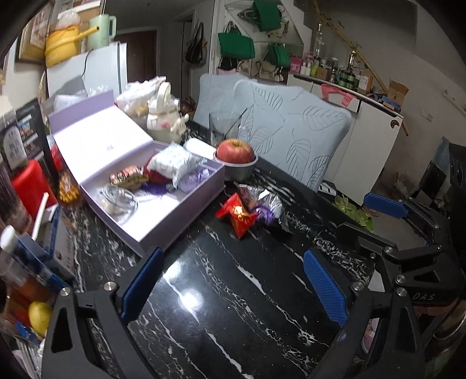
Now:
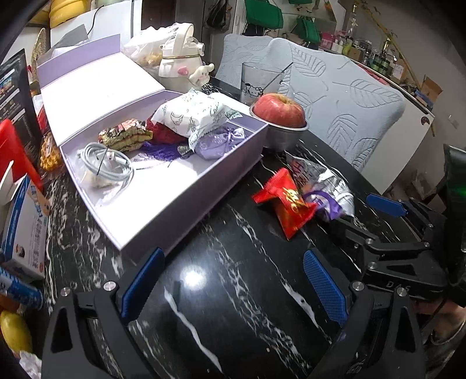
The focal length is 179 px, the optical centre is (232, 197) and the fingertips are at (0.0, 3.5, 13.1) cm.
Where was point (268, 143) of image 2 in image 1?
[228, 177]
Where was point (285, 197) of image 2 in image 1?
[233, 211]
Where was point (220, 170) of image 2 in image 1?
[192, 199]
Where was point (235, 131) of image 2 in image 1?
[203, 171]
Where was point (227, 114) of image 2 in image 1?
[197, 161]
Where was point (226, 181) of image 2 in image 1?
[198, 205]
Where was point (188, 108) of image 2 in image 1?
[170, 160]
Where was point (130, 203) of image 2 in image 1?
[138, 224]
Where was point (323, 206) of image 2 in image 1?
[263, 215]
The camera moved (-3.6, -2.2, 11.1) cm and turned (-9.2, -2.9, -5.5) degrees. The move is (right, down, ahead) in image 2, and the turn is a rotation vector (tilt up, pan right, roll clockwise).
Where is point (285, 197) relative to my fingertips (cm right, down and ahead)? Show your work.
Same point in image 1: (233, 211)
Lens distortion: small
Without the rotation = (233, 211) rotated by (9.2, 2.9, 5.5) degrees = (242, 183)
Disparity in x = 242 - 285 = -43 px
Pixels from centre = 242 - 232 = 10 px
Depth = (focal length · move right - pixels from centre · move ahead) / disparity = (179 · (-3.6) - 10 · 11.1) / (-43) = (-644.4 - 111) / (-43) = -755.4 / (-43) = 17.6 cm
Right of the camera ≈ 5.4 cm
Down from the camera ≈ 0.0 cm
From the fingertips = (right, down, depth) - fingertips = (5.4, 0.0, 17.6) - (0.0, 3.5, 13.1) = (5.4, -3.5, 4.5) cm
Between the fingers? no
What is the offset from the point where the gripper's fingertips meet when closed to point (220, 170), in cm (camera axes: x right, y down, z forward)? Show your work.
Same point in image 1: (192, 199)
Lens distortion: small
Without the rotation = (192, 199) rotated by (9.2, 2.9, 5.5) degrees = (202, 167)
Disparity in x = 202 - 220 = -18 px
Pixels from centre = 202 - 232 = -30 px
Depth = (focal length · move right - pixels from centre · move ahead) / disparity = (179 · (-3.6) - (-30) · 11.1) / (-18) = (-644.4 - (-333)) / (-18) = -311.4 / (-18) = 17.3 cm
Right of the camera = (x - centre x) · depth / focal length = (220 - 232) · 17.3 / 179 = -1.2 cm
Down from the camera = (y - centre y) · depth / focal length = (170 - 197) · 17.3 / 179 = -2.6 cm
From the fingertips = (right, down, depth) - fingertips = (-1.2, -2.6, 17.3) - (0.0, 3.5, 13.1) = (-1.2, -6.1, 4.2) cm
Between the fingers? no
